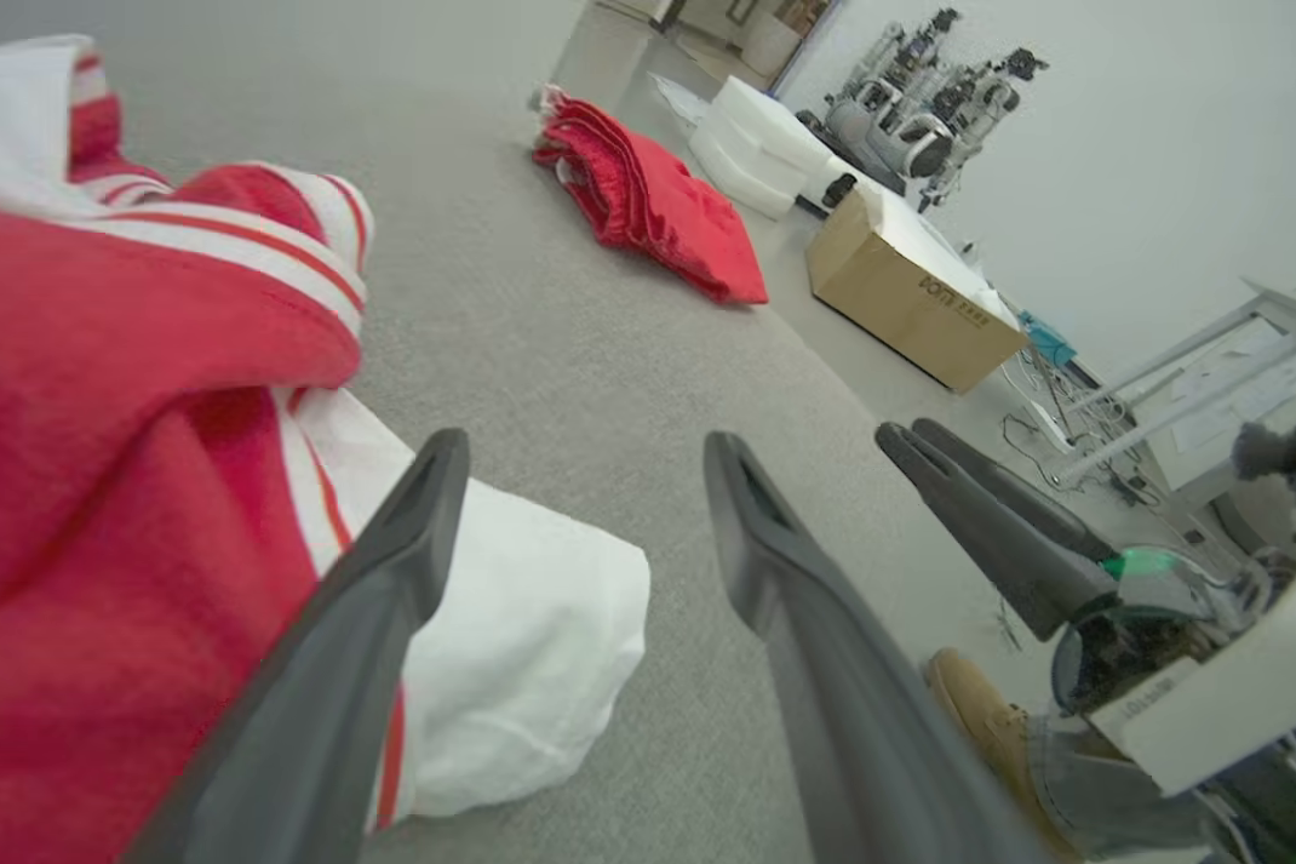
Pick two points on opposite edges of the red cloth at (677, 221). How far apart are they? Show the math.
True span: about 18.8 cm
Edges: (540, 140), (760, 271)
Span in pixels = sqrt((760 - 540)^2 + (271 - 140)^2) = 256 px
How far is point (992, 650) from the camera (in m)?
0.90
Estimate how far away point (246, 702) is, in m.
0.06
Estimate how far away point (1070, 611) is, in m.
0.16
